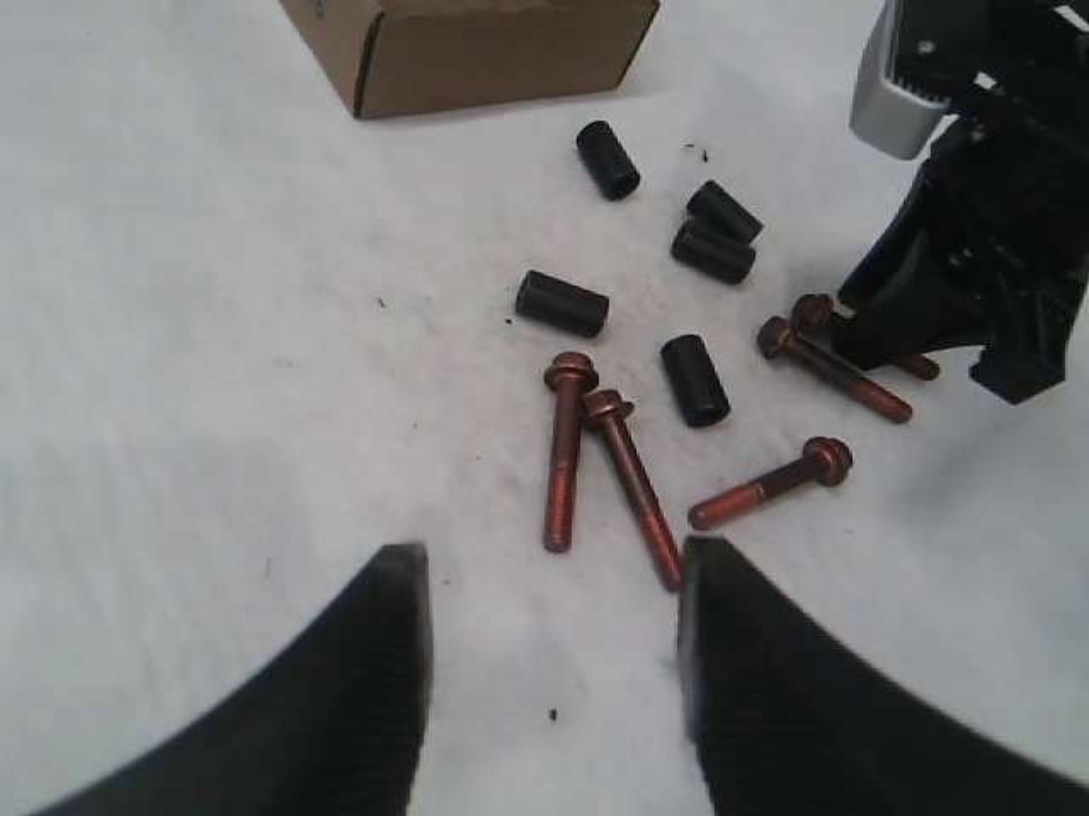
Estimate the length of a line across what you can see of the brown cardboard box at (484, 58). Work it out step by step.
True size ≈ 15.5 cm
Edges: (319, 58), (632, 58)
Size in the image = 632 − 319 = 313 px
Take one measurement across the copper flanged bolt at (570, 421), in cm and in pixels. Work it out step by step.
True size ≈ 7.2 cm
Edges: (570, 352), (570, 546)
Size in the image = 546 − 352 = 194 px
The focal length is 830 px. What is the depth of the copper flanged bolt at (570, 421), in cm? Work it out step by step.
Depth = focal length × true size / size in the image = 830 × 7.2 / 194 = 30.8 cm
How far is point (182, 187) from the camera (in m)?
0.31
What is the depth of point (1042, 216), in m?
0.27
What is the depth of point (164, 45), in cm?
34.7
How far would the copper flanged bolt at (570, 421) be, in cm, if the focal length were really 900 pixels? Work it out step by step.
Depth = focal length × true size / size in the image = 900 × 7.2 / 194 = 33.4 cm
